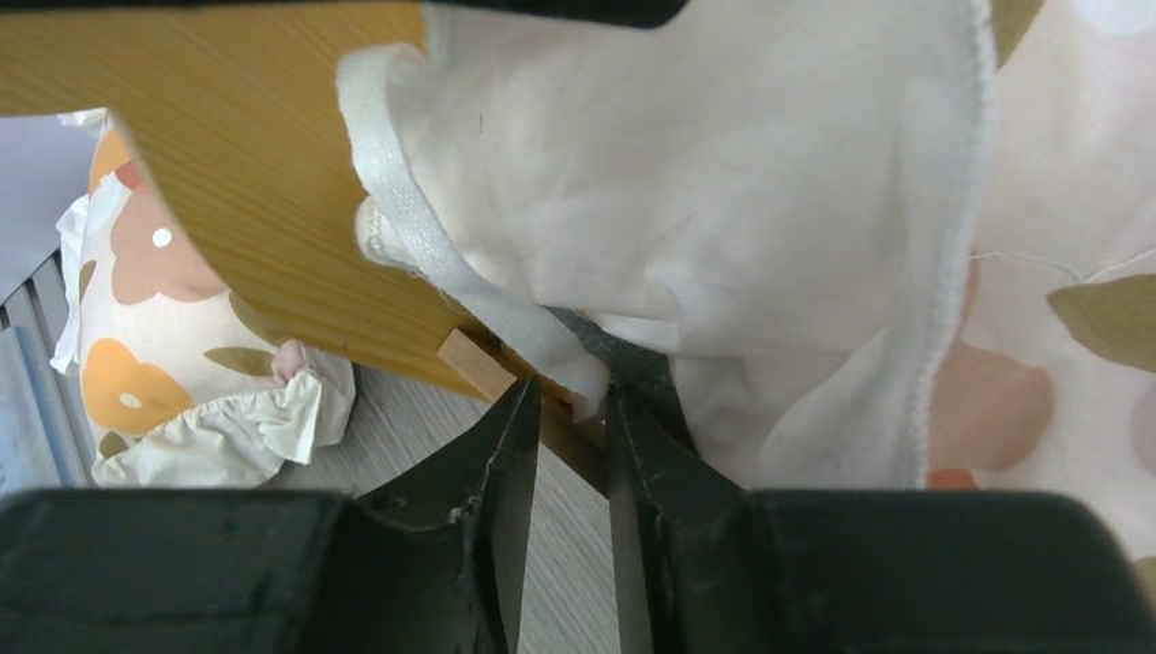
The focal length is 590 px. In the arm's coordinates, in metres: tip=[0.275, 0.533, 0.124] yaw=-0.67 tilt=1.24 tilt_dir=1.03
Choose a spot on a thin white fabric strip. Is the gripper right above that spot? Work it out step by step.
Thin white fabric strip: pixel (515, 319)
Spot straight below the gripper: (581, 402)
Offset right in the picture ≈ 0.004 m
Offset up in the picture ≈ 0.007 m
Picture right, in the arm's axes = (cos(yaw), sin(yaw)) = (cos(-0.67), sin(-0.67)) = (0.784, -0.621)
Picture up, in the arm's axes = (-sin(yaw), cos(yaw)) = (0.621, 0.784)
Move = offset right * picture right + offset up * picture up = 0.004 * (0.784, -0.621) + 0.007 * (0.621, 0.784) = (0.007, 0.003) m
Goal = tip + move = (0.275, 0.533) + (0.007, 0.003) = (0.282, 0.536) m
Length of the move = sqrt(0.007^2 + 0.003^2) = 0.008 m
Lined up (within 0.02 m)? 0.008 < 0.02, so yes
